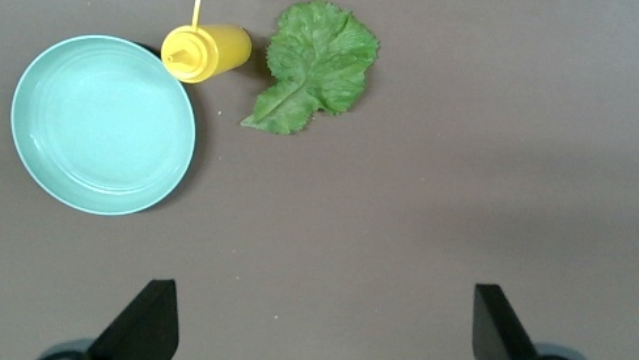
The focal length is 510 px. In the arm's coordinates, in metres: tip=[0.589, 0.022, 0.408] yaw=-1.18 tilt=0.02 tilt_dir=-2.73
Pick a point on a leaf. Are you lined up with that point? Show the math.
Leaf: pixel (317, 66)
Where the gripper would land: (350, 116)
Gap right in the image: about -0.034 m
Gap up in the image: about 0.057 m
Image right, in the arm's axes = (cos(yaw), sin(yaw)) = (cos(-1.18), sin(-1.18)) = (0.381, -0.925)
Image up, in the arm's axes = (-sin(yaw), cos(yaw)) = (0.925, 0.381)
Move = gap right * image right + gap up * image up = -0.034 * (0.381, -0.925) + 0.057 * (0.925, 0.381) = (0.040, 0.053) m
New position = tip + move = (0.589, 0.022) + (0.040, 0.053) = (0.629, 0.075) m
Length of the move = sqrt(0.040^2 + 0.053^2) = 0.066 m
Lined up (within 0.02 m)? 0.066 >= 0.02, so no
